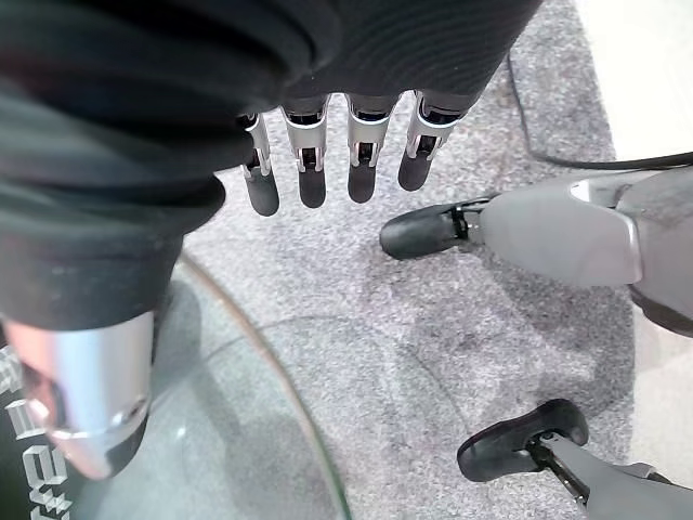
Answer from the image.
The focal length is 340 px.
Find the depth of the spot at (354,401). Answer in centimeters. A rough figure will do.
57 cm.
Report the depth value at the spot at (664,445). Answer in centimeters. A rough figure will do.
54 cm.
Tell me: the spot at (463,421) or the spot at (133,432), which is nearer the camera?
The spot at (133,432).
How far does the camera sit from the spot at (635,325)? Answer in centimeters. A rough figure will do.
53 cm.
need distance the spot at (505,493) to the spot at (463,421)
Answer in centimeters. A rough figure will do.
14 cm.
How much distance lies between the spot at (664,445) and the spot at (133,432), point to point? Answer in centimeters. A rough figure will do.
77 cm.
